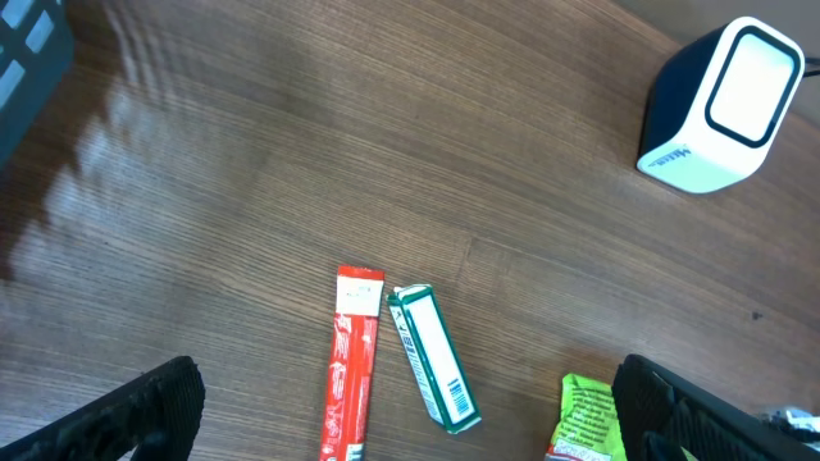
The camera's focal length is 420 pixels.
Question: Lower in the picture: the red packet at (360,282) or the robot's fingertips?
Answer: The robot's fingertips.

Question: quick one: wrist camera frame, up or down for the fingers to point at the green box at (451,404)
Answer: down

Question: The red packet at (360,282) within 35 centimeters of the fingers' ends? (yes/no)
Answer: Yes.

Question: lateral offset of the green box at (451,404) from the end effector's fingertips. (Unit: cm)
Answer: right by 2.7

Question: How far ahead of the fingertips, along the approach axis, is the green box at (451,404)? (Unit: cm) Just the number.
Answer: 12.0

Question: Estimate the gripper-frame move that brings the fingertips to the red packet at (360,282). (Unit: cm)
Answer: left by 3.4, down by 8.7, forward by 17.3

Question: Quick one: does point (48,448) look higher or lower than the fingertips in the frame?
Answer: Lower.

